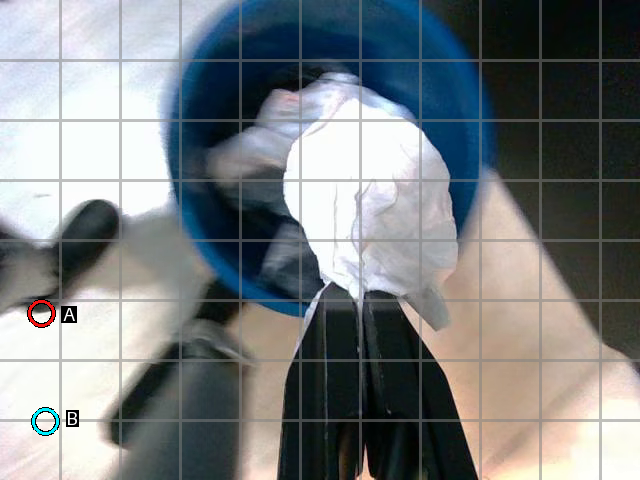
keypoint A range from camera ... 59.2 centimetres.
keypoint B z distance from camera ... 61.6 centimetres.
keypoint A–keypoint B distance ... 17.2 centimetres.
